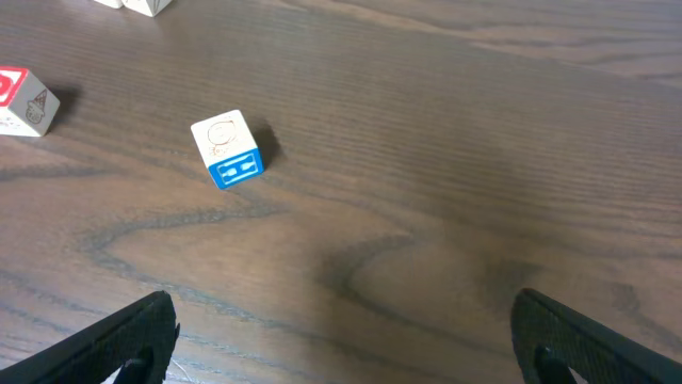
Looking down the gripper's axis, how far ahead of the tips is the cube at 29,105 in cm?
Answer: About 14.0cm, forward only.
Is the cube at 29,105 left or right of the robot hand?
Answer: I'm going with left.
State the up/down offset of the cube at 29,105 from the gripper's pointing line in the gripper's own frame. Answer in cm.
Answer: Move 3.1cm up.
